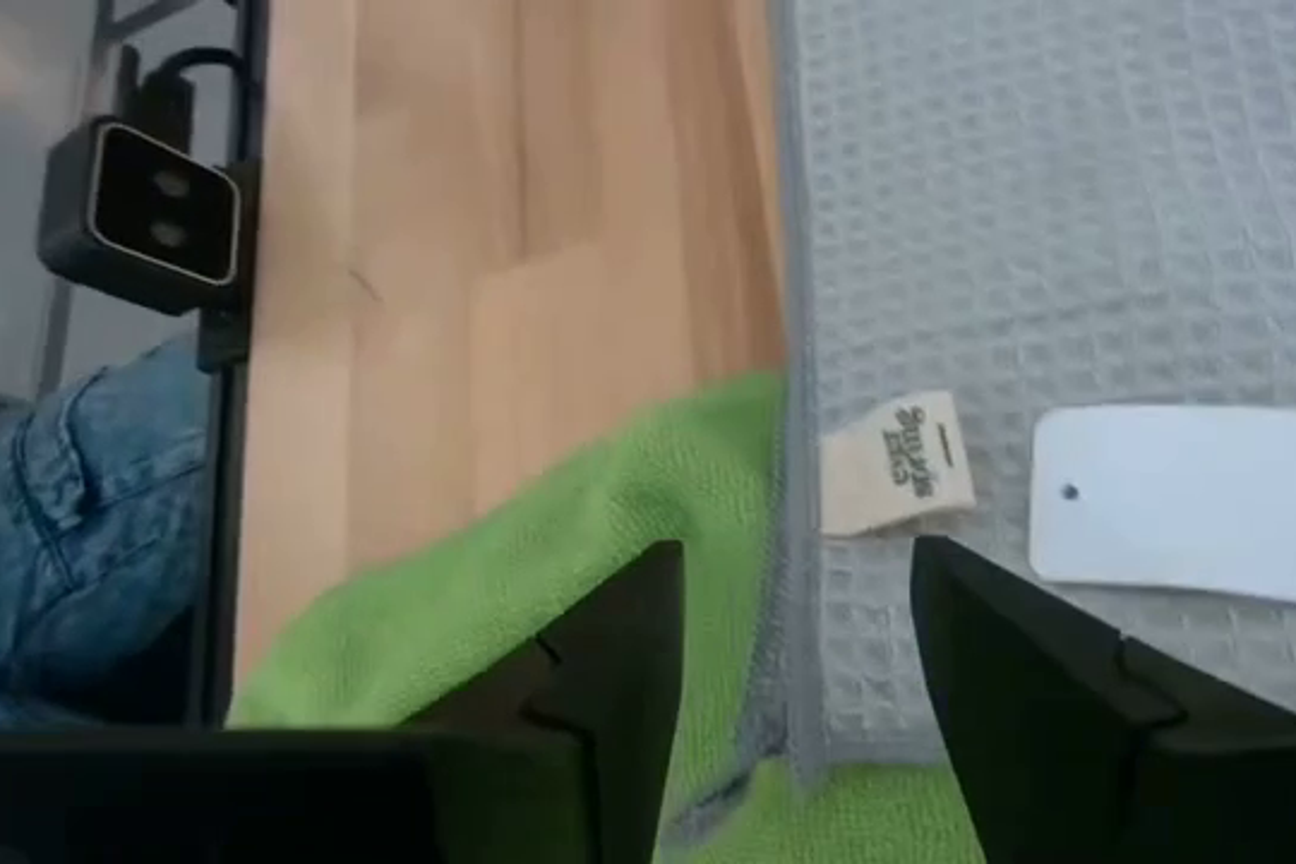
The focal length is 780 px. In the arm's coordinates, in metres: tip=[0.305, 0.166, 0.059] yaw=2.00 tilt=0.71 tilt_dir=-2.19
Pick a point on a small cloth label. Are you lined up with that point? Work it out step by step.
Small cloth label: pixel (896, 462)
Going straight down, the gripper lands at: (891, 589)
Offset right in the picture ≈ 0.002 m
Offset up in the picture ≈ 0.029 m
Picture right, in the arm's axes = (cos(yaw), sin(yaw)) = (cos(2.00), sin(2.00)) = (-0.416, 0.909)
Picture up, in the arm's axes = (-sin(yaw), cos(yaw)) = (-0.909, -0.416)
Move = offset right × picture right + offset up × picture up = 0.002 × (-0.416, 0.909) + 0.029 × (-0.909, -0.416) = (-0.027, -0.010) m
Target = tip + move = (0.305, 0.166) + (-0.027, -0.010) = (0.278, 0.156) m
Length of the move = √((-0.027)² + (-0.010)²) = 0.029 m
Lined up (within 0.02 m)? 0.029 ≥ 0.02, so no
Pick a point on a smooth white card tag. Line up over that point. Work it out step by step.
Smooth white card tag: pixel (1189, 502)
Going straight down, the gripper lands at: (891, 589)
Offset right in the picture ≈ 0.059 m
Offset up in the picture ≈ 0.017 m
Picture right, in the arm's axes = (cos(yaw), sin(yaw)) = (cos(2.00), sin(2.00)) = (-0.416, 0.909)
Picture up, in the arm's axes = (-sin(yaw), cos(yaw)) = (-0.909, -0.416)
Move = offset right × picture right + offset up × picture up = 0.059 × (-0.416, 0.909) + 0.017 × (-0.909, -0.416) = (-0.040, 0.047) m
Target = tip + move = (0.305, 0.166) + (-0.040, 0.047) = (0.265, 0.213) m
Length of the move = √((-0.040)² + 0.047²) = 0.062 m
Lined up before the move (within 0.02 m)? 0.062 ≥ 0.02, so no
